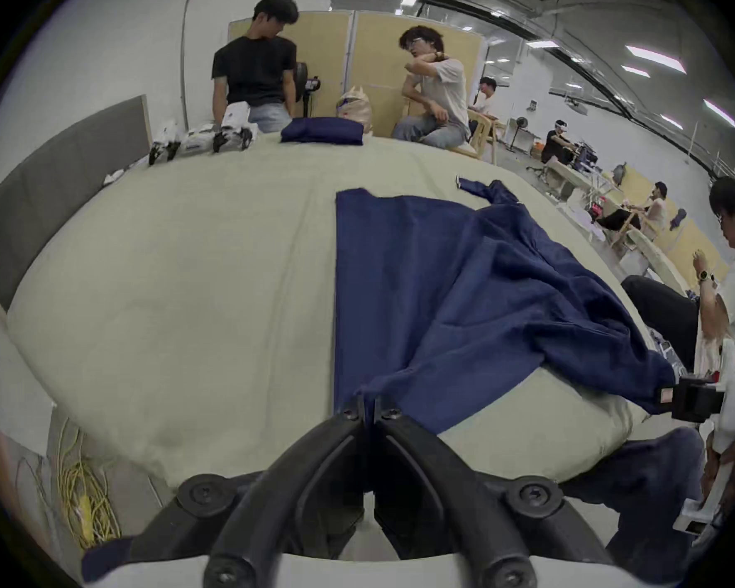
So how far is the surface at (515, 318) from the surface at (395, 159)? Reply in plain English. Answer: I get 25 in.
What's the camera's distance to the surface at (447, 97)? Reply in plain English. Answer: The depth is 42 in.
How far away from the viewer does the surface at (515, 318) sit? Reply in plain English. Answer: 10 in, roughly.
I need to know which of the surface at (206, 178) and the surface at (395, 159) is farther from the camera. Reply in plain English. Answer: The surface at (395, 159) is farther.
For the surface at (476, 148) and the surface at (224, 306), how much farther from the camera is the first? Reply in plain English. Answer: Roughly 40 in farther from the camera.
From where this photo was taken, how far away is the surface at (381, 134)? Reply in plain English. Answer: The camera is 65 in from the surface at (381, 134).
Q: distance between the surface at (447, 97) and the surface at (476, 148)? Reply in plain English. Answer: Best guess: 16 in.
